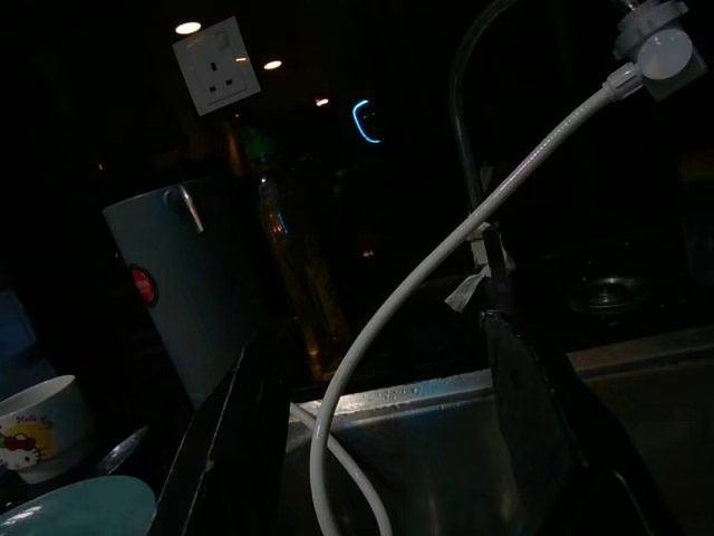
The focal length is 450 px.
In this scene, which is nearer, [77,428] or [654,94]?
[654,94]

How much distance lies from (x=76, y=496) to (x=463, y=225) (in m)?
0.387

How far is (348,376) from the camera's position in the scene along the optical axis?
0.334 m

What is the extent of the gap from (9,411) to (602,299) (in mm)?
624

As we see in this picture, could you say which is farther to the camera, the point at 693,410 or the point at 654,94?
the point at 693,410

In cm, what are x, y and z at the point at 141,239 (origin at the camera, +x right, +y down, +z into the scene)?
(-21.0, -1.7, 42.9)

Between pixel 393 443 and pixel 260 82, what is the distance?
16.29 inches

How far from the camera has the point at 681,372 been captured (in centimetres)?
37.6

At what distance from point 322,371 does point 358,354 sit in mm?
170

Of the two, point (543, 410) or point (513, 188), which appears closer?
point (543, 410)

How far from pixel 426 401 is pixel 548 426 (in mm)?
383

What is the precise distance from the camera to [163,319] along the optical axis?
452mm

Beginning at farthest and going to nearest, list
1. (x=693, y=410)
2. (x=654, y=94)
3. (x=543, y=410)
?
(x=693, y=410) > (x=654, y=94) > (x=543, y=410)

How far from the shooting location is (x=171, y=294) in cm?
43.8

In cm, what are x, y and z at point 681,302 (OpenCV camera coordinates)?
(29.8, 4.2, 41.0)

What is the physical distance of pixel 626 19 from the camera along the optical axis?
0.291 metres

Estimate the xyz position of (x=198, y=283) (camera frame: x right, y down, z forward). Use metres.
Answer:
(-0.157, 0.025, 0.437)

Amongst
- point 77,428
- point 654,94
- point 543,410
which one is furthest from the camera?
point 77,428

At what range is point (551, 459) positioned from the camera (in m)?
0.071

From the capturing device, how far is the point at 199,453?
6.5cm

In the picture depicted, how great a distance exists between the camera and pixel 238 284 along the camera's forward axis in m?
0.457

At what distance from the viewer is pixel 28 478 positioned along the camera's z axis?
0.448m

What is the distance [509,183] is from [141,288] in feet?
1.185
